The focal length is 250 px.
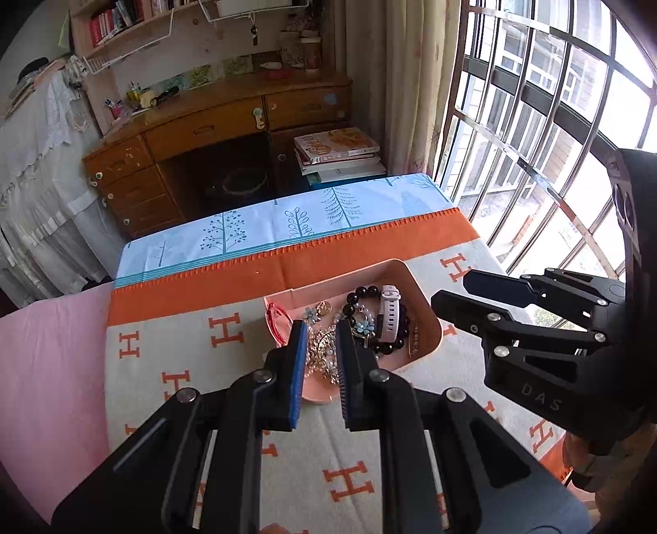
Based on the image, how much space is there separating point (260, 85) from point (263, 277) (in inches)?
34.77

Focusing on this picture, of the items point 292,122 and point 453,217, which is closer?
point 453,217

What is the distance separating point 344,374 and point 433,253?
0.336 meters

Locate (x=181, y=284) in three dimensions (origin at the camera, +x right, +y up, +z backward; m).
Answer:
(-0.219, -0.040, -0.351)

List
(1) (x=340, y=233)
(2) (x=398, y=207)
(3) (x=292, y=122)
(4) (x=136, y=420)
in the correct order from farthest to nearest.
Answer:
(3) (x=292, y=122) → (2) (x=398, y=207) → (1) (x=340, y=233) → (4) (x=136, y=420)

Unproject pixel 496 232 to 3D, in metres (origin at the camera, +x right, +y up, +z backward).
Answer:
(0.556, 0.081, -0.671)

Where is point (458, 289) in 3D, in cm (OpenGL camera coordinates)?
(19.8, -4.6, -33.0)

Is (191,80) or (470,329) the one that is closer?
(470,329)

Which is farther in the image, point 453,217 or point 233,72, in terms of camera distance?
point 233,72

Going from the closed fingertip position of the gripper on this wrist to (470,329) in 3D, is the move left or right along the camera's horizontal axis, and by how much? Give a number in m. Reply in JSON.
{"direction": "right", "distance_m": 0.081}

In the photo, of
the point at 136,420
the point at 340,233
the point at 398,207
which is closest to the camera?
the point at 136,420

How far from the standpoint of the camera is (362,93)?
0.831m

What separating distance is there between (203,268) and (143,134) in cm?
79.2

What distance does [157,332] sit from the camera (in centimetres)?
30.1

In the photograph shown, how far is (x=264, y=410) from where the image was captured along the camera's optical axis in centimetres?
6.7

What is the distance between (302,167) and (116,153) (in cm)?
79.4

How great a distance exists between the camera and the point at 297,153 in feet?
2.731

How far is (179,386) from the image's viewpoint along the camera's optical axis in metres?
0.258

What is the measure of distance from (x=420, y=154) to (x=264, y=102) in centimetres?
59.8

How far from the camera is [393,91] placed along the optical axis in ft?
1.891

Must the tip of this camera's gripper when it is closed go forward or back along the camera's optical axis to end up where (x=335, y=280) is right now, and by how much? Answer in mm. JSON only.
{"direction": "forward", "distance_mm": 169}

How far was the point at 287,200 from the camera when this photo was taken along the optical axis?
458 mm

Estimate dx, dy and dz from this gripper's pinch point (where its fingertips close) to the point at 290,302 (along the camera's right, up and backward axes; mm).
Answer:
(-38, -19, -174)

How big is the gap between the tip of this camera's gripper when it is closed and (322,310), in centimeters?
18.9

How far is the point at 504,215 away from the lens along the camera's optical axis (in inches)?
24.31

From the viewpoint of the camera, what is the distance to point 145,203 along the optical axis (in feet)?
3.104

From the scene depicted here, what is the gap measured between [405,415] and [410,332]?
257mm
